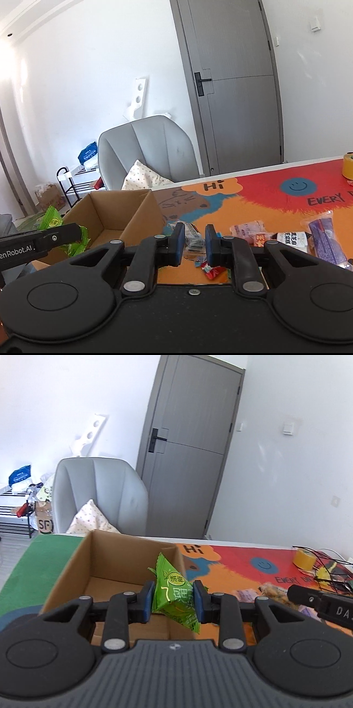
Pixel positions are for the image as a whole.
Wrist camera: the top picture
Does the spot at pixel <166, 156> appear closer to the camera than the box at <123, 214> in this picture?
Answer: no
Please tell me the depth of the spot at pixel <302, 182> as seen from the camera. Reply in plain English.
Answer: The spot at pixel <302, 182> lies at roughly 435 millimetres from the camera.
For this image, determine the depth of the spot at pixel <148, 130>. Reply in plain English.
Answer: In camera coordinates, the spot at pixel <148, 130> has a depth of 992 millimetres.
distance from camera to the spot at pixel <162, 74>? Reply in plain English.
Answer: Measured from the camera, the spot at pixel <162, 74> is 1711 millimetres away.
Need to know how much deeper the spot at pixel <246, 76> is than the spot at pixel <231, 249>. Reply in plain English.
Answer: With the spot at pixel <231, 249> set to zero depth, the spot at pixel <246, 76> sits at 1542 millimetres.
